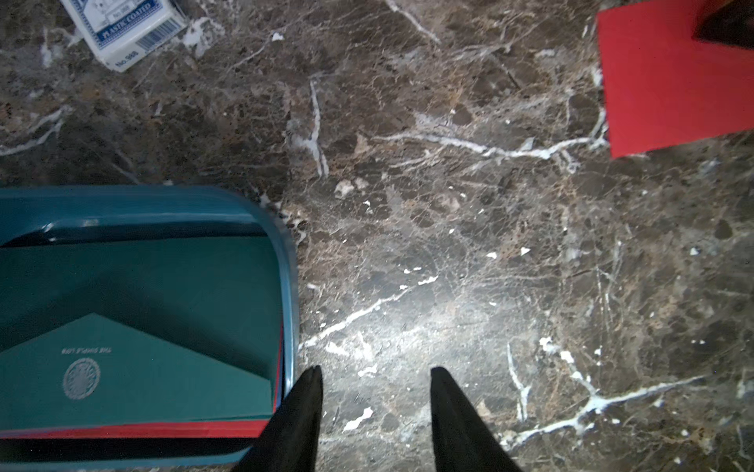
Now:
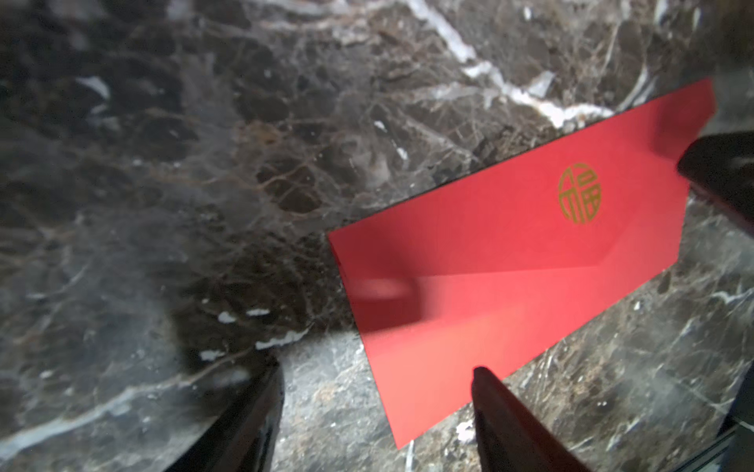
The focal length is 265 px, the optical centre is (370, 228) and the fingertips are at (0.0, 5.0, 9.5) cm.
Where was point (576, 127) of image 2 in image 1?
[561, 155]
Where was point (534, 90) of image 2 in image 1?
[524, 148]
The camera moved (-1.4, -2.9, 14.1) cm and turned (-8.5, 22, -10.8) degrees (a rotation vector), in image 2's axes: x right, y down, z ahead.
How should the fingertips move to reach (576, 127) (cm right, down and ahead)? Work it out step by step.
Same point in image 1: (561, 155)
Lens distortion: small
Corrected for the turn = (561, 155) rotated by (8.5, -22, 10.8) degrees = (451, 152)
Parallax in x = 451 - 576 = -125 px
Pixels from centre = 451 - 370 = 81 px
Depth = (focal length * move right - pixels from centre * move ahead) / parallax = (265 * (-1.4) - 81 * 14.1) / (-125) = (-371 - 1142.1) / (-125) = -1513.1 / (-125) = 12.1 cm
Right of the camera ~ 9.5 cm
Down from the camera ~ -4.4 cm
Offset = (right, down, depth) - fingertips = (9.5, -4.4, 12.1) - (0.0, 5.0, 9.5) = (9.5, -9.4, 2.6) cm
Would closing now pinch that exact spot? no
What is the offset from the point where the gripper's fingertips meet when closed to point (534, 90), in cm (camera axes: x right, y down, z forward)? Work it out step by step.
Same point in image 1: (524, 148)
Lens distortion: small
Corrected for the turn = (524, 148) rotated by (8.5, -22, 10.8) degrees = (426, 136)
Parallax in x = 426 - 534 = -108 px
Pixels from centre = 426 - 370 = 56 px
Depth = (focal length * move right - pixels from centre * move ahead) / parallax = (265 * (-1.4) - 56 * 14.1) / (-108) = (-371 - 789.6) / (-108) = -1160.6 / (-108) = 10.7 cm
Right of the camera ~ 6.7 cm
Down from the camera ~ -5.2 cm
Offset = (right, down, depth) - fingertips = (6.7, -5.2, 10.7) - (0.0, 5.0, 9.5) = (6.7, -10.2, 1.2) cm
Would closing now pinch that exact spot? no
